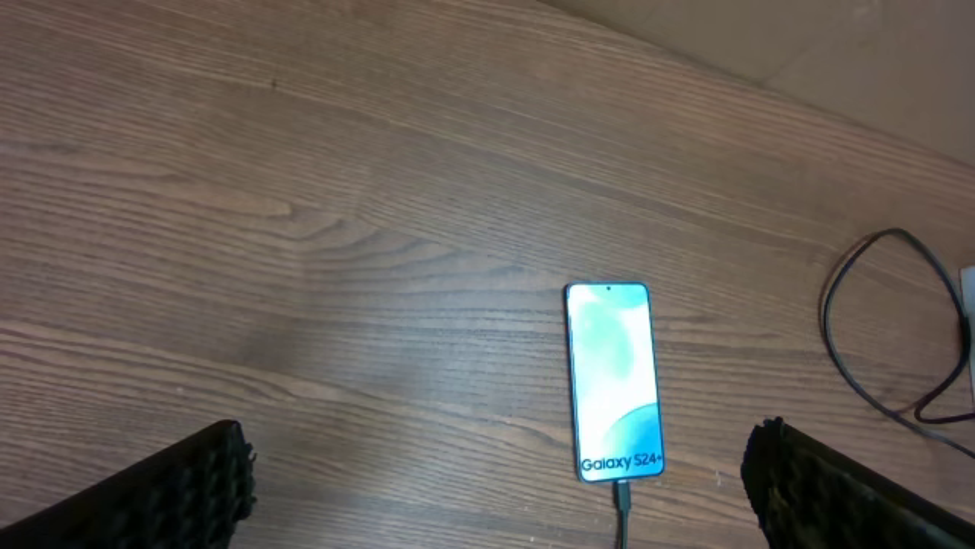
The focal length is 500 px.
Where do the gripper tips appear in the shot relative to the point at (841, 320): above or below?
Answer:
Below.
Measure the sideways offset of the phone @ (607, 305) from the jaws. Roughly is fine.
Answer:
4 in right.
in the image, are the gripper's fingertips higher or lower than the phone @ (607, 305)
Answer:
Lower.
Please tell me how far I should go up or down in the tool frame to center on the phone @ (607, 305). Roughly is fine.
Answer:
5 in down.
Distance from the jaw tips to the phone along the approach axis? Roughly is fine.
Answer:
11 in.
